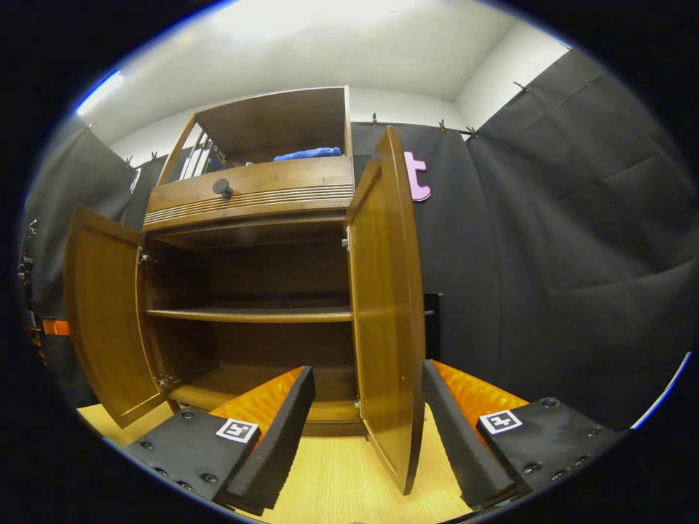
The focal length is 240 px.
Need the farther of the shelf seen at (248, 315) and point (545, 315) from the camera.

point (545, 315)

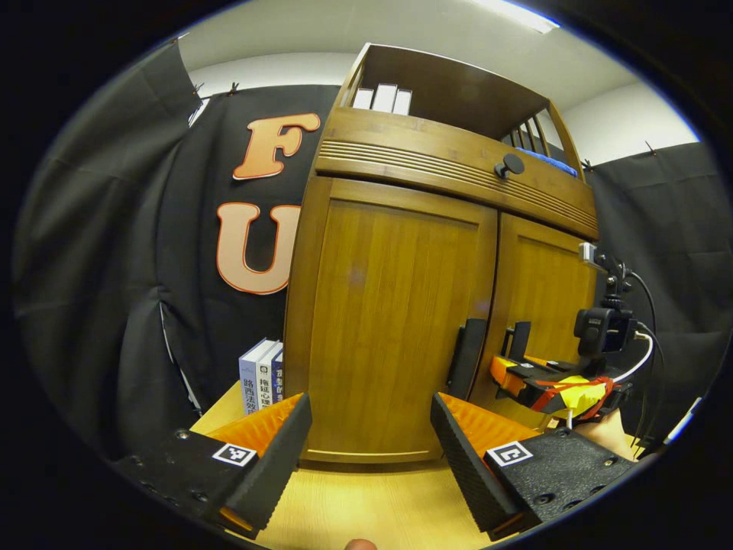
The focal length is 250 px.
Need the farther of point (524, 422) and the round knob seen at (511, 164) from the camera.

point (524, 422)

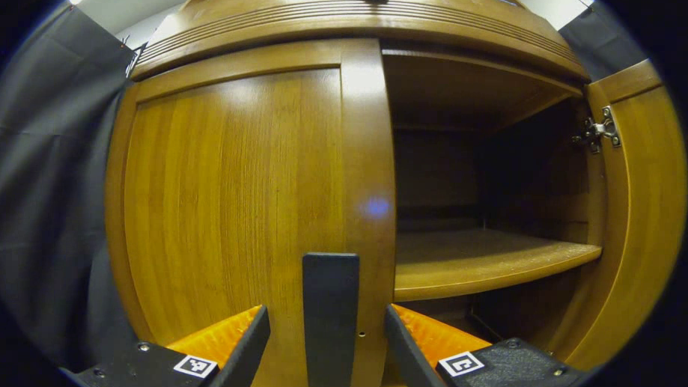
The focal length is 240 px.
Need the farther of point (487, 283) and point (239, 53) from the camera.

point (239, 53)

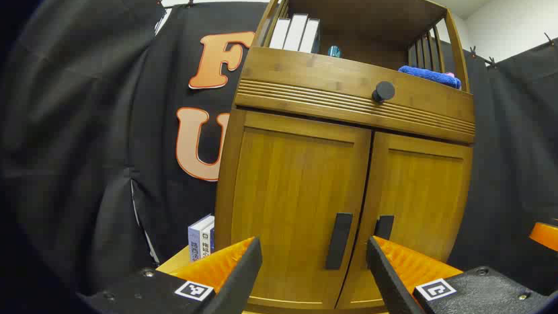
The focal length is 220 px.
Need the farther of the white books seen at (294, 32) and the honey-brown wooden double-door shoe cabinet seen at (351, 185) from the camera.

the white books

